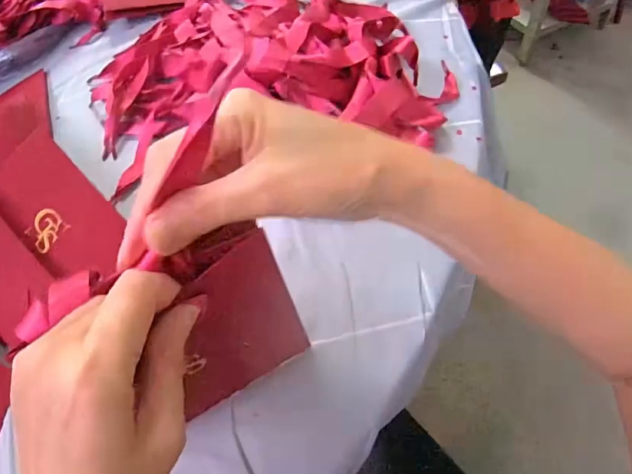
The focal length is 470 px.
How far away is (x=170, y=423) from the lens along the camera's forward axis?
16.5 centimetres

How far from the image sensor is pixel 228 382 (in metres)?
0.292

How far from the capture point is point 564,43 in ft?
7.642

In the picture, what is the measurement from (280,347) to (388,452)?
30.9 cm

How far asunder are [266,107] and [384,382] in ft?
0.650

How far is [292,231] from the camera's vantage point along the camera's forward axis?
1.178 feet

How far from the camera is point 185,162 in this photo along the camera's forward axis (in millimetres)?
168

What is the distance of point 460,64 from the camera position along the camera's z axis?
44.9 cm

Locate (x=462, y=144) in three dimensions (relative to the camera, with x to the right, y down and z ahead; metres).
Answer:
(0.126, -0.083, 0.393)

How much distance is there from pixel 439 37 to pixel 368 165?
1.170ft

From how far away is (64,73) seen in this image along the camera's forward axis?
51.7 centimetres

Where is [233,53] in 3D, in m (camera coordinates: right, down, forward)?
(-0.075, -0.166, 0.401)

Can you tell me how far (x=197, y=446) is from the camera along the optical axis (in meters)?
0.280

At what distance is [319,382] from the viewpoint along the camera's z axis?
304 millimetres

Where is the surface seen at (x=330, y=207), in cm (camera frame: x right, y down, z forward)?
(0.6, -1.2, 19.7)
